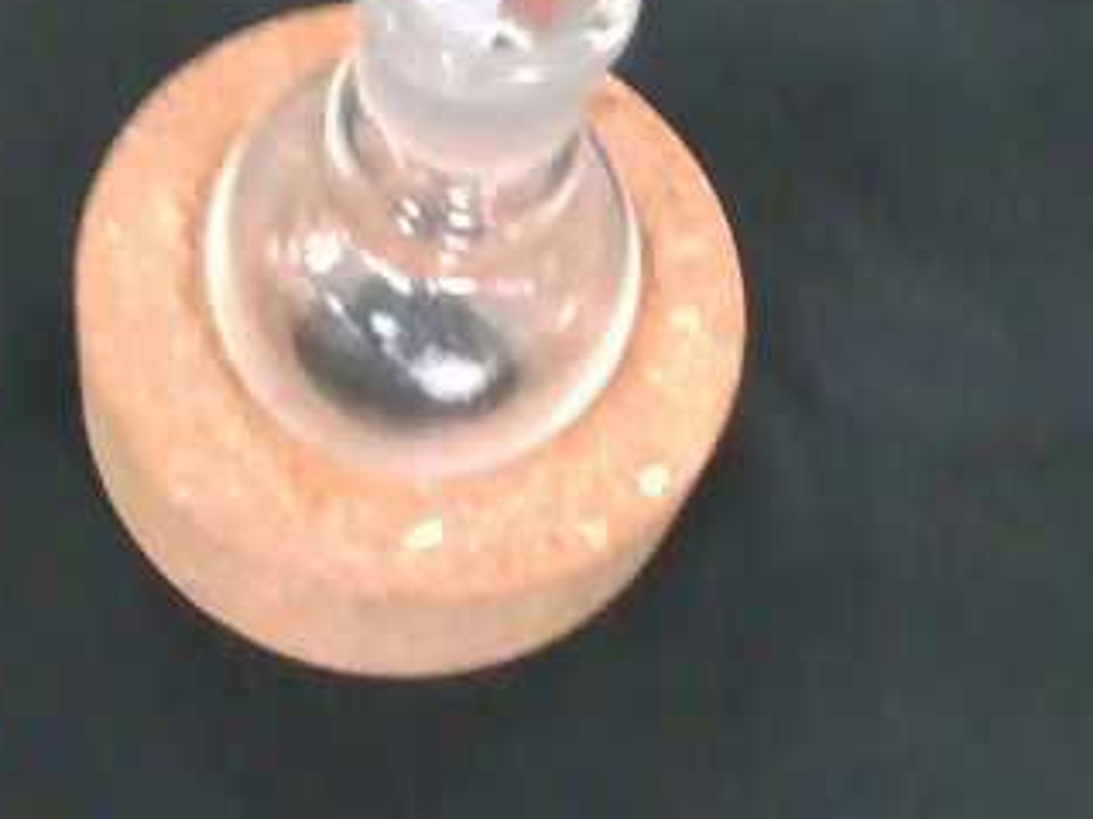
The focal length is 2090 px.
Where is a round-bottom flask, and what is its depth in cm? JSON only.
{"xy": [419, 221], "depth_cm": 21.8}
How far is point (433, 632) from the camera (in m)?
0.24
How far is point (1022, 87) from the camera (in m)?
0.31
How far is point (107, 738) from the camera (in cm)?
24.1
